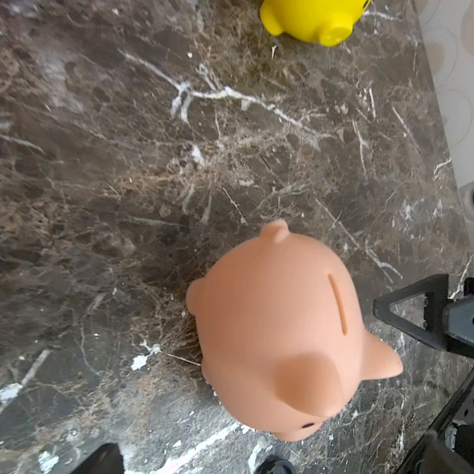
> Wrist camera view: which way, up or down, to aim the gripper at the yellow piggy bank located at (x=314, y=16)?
Move the hand up.
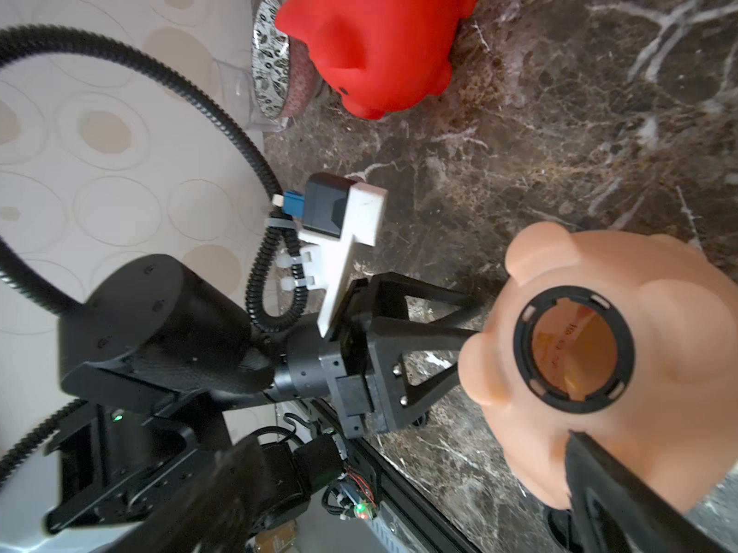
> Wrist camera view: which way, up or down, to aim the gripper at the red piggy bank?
Move the hand up.
